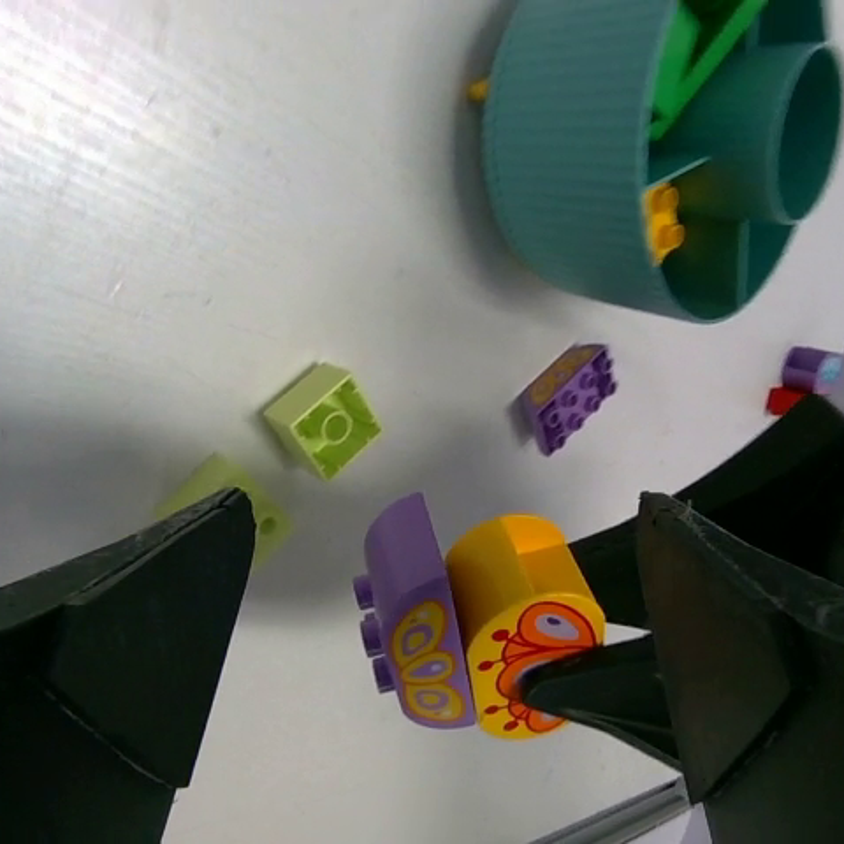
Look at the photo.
With y pointing up, when moving the mouse from the yellow block at column 528, row 611 to the lime green studded brick at column 322, row 417, is the vertical offset negative or positive? Positive.
If a card slides sideways across the lens and the lime green studded brick at column 322, row 417 is still visible after the yellow block at column 528, row 611 is hidden, which side did the card come from, right or left? Right.
If x-coordinates increased from the right edge toward the left edge, would the yellow block at column 528, row 611 have a lower x-coordinate than the lime green studded brick at column 322, row 417? Yes.
For a time-of-flight sensor at the lens, would the yellow block at column 528, row 611 or the lime green studded brick at column 322, row 417 return its echo later? Answer the yellow block at column 528, row 611 or the lime green studded brick at column 322, row 417. The lime green studded brick.
